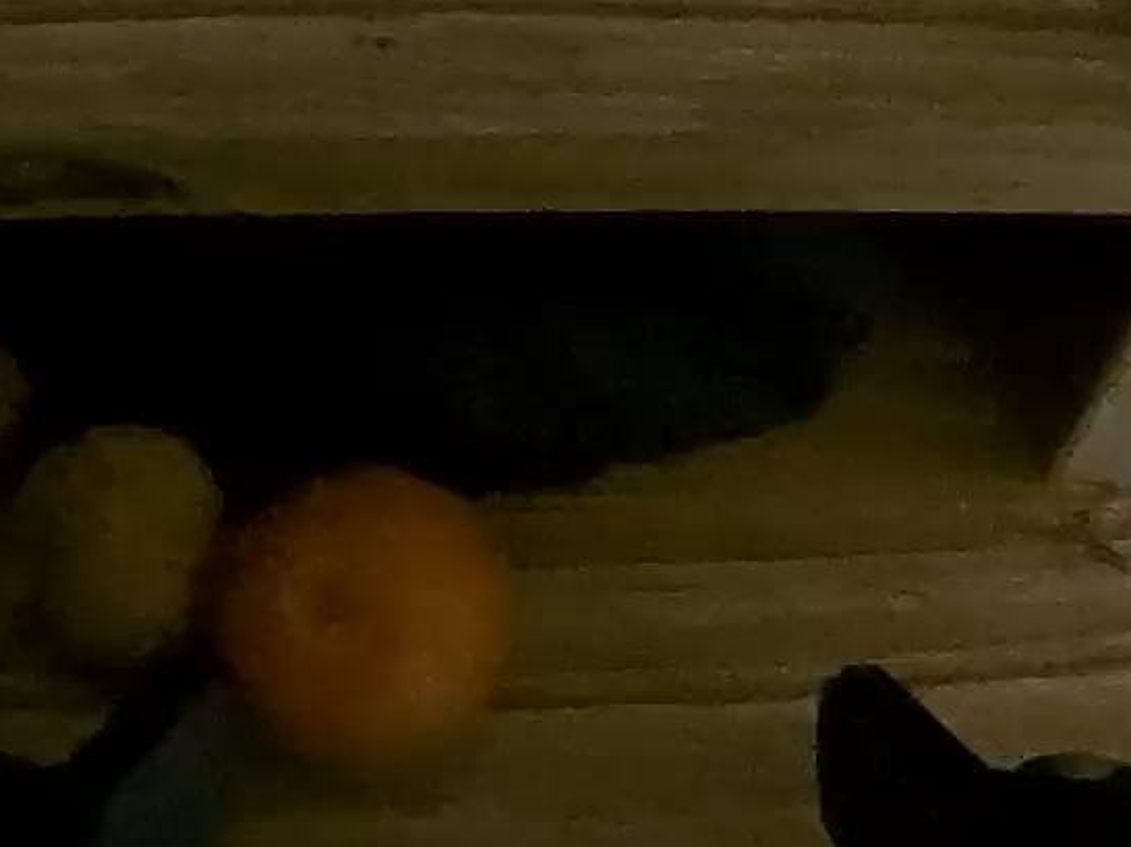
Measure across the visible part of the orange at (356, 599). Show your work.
Real size ~ 3.1 cm
Opposite edges: (296, 490), (437, 748)
Size in pixels = sqrt((437 - 296)**2 + (748 - 490)**2) = 294 px
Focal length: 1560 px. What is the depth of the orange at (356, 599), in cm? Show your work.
Distance from the camera = focal length * real size / size in pixels = 1560 * 3.1 / 294 = 16.4 cm
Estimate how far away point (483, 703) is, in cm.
16.2
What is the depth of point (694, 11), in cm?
15.0
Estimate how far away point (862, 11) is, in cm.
15.1
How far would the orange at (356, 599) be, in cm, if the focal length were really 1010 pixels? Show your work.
Distance from the camera = focal length * real size / size in pixels = 1010 * 3.1 / 294 = 10.6 cm
